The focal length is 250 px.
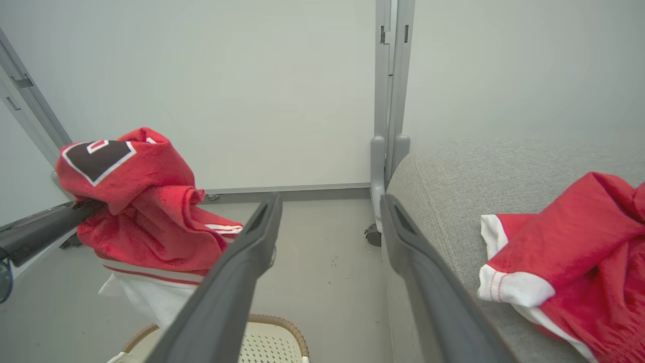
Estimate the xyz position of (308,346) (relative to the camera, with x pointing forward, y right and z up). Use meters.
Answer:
(0.485, -0.027, -0.326)

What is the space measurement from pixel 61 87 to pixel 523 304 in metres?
1.06

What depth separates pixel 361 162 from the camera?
2.439 ft

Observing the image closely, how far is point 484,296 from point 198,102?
734 millimetres

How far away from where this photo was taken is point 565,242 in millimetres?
171

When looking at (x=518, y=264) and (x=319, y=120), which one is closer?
(x=518, y=264)

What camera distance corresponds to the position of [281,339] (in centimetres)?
40.1

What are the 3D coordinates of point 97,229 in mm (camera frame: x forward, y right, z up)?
(210, -197, -43)

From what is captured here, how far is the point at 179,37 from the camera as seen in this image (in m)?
0.58

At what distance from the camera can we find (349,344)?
0.48 meters

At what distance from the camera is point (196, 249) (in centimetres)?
22.7

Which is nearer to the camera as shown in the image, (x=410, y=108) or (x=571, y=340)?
(x=571, y=340)

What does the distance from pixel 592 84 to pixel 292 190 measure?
2.773 feet

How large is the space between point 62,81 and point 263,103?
0.57m

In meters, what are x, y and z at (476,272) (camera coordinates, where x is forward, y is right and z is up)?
(0.222, 0.140, -0.083)

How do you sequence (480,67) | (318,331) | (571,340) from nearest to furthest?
(571,340), (318,331), (480,67)

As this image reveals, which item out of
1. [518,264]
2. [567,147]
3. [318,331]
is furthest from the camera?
[318,331]

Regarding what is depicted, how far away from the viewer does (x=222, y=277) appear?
0.231 ft

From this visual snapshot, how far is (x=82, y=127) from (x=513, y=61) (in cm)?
119.9

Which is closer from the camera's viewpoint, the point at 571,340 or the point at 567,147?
the point at 571,340

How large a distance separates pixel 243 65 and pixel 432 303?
669 mm

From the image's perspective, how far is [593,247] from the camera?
166 mm

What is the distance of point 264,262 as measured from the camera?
0.289 ft
